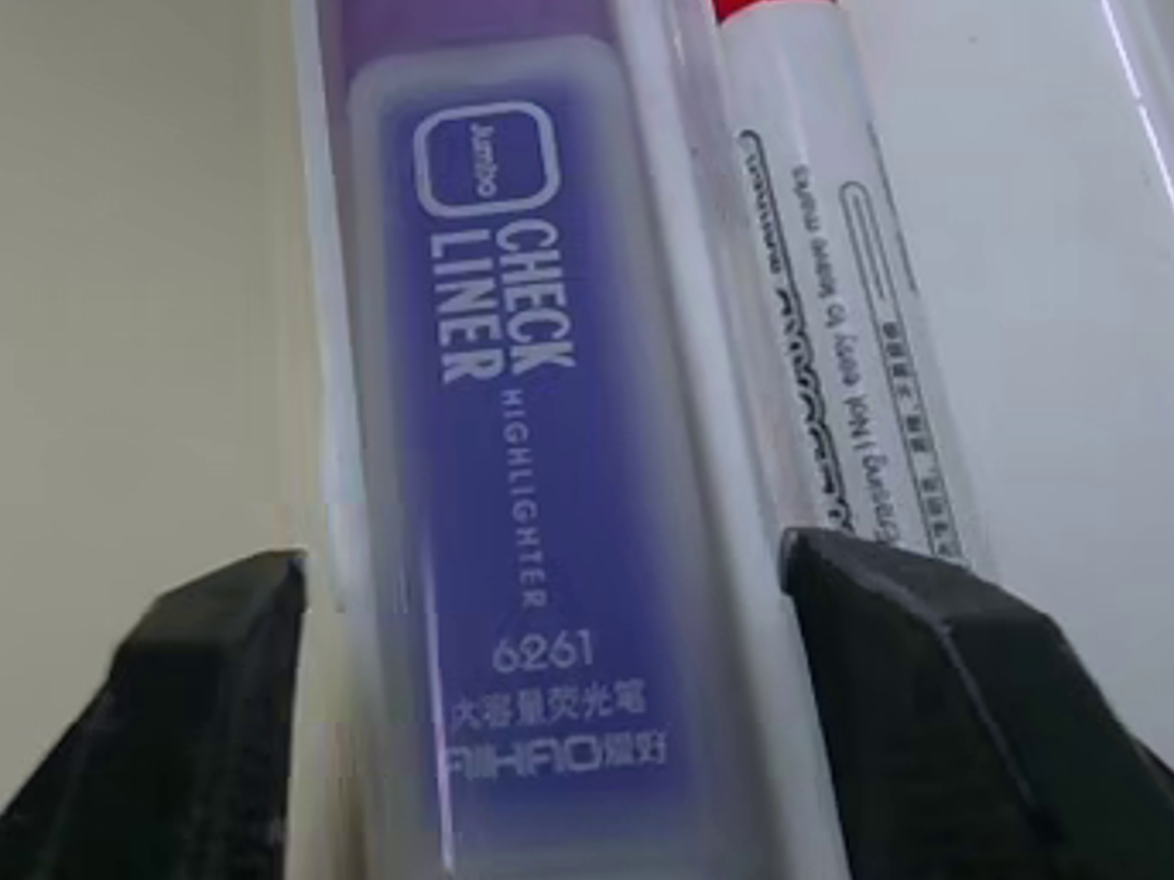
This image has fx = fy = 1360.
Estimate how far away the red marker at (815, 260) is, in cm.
11.9
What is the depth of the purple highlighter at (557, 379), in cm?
11.1
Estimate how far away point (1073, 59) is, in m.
0.136
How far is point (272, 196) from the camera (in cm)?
14.1
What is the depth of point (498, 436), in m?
0.105
